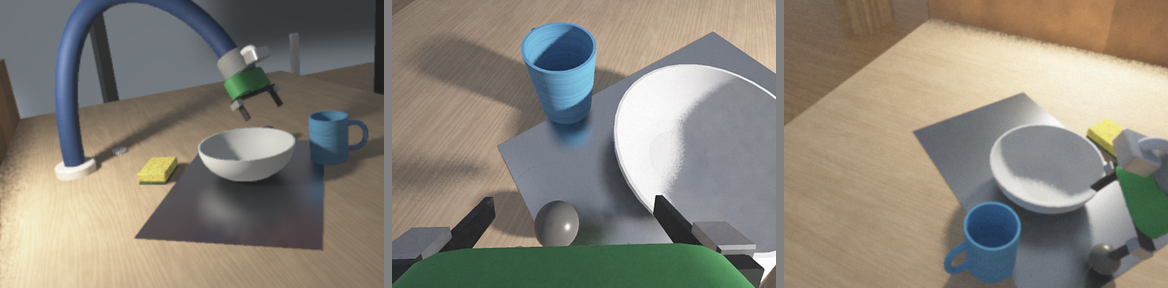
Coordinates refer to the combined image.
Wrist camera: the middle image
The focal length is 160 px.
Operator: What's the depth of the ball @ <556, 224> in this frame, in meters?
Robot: I'd estimate 0.134 meters.
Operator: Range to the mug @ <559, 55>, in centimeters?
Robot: Approximately 19.9 centimeters.
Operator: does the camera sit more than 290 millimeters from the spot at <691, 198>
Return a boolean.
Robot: False
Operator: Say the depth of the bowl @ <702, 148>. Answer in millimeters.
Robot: It's 205 millimeters away.
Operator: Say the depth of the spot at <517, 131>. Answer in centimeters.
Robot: About 21.6 centimeters.
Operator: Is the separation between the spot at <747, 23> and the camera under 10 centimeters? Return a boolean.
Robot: False
